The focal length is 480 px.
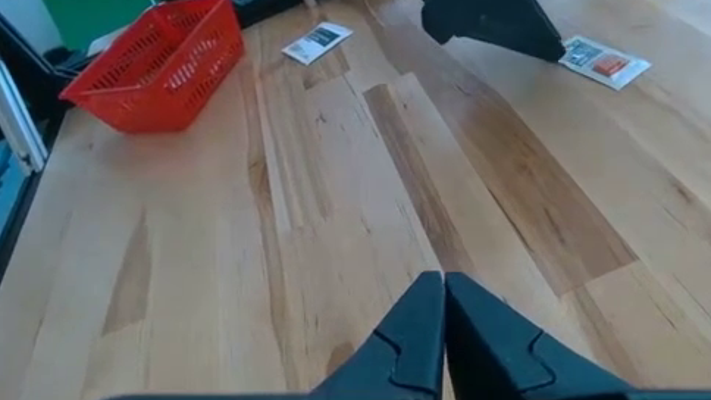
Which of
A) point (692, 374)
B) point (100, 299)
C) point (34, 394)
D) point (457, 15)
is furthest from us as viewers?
point (100, 299)

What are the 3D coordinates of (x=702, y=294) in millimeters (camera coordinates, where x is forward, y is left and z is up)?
(192, -152, -41)

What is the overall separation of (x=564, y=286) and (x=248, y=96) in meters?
0.334

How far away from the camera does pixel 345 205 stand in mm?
311

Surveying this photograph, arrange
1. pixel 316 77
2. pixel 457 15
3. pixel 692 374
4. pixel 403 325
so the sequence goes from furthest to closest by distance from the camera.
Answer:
pixel 316 77 > pixel 457 15 > pixel 692 374 > pixel 403 325

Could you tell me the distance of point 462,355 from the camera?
8.2 centimetres

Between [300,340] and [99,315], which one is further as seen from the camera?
[99,315]

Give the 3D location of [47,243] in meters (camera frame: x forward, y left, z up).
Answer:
(0.410, 0.248, -0.035)

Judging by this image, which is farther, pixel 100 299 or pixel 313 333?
pixel 100 299

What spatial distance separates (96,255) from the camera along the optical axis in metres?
0.374

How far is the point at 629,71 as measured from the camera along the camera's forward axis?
0.967ft

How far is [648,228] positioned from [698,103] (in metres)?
0.096

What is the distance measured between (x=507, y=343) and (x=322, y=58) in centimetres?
41.5

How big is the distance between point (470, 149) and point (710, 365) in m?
0.175

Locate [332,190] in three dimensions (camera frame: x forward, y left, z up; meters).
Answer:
(0.326, 0.014, 0.006)

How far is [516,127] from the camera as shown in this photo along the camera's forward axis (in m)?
0.301

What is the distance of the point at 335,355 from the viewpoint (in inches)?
9.54

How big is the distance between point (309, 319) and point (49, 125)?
0.456 m

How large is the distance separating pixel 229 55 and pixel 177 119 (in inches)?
3.77

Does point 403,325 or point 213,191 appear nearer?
point 403,325

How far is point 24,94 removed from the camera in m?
0.545

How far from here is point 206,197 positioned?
1.220 feet

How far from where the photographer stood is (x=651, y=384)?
178mm
